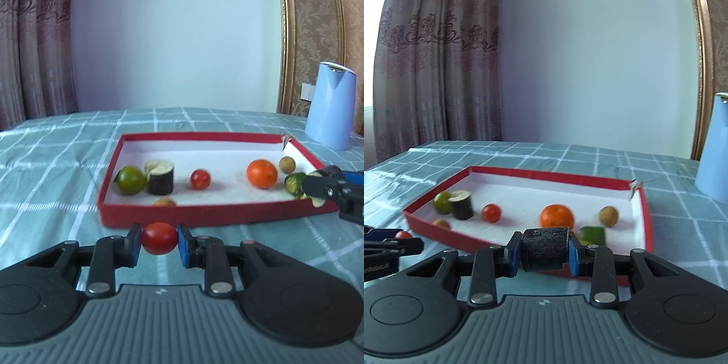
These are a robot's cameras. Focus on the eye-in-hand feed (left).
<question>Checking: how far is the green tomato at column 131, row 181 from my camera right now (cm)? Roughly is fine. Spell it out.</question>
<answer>Twenty-four centimetres.</answer>
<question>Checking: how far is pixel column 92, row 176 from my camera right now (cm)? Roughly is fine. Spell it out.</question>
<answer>Twenty-nine centimetres.</answer>
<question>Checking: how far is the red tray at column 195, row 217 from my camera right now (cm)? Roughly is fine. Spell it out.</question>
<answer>Twenty centimetres.</answer>
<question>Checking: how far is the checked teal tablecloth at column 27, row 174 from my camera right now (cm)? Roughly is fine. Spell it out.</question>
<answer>Twenty-eight centimetres.</answer>
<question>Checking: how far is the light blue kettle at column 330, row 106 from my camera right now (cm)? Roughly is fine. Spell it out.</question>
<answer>Forty-three centimetres.</answer>
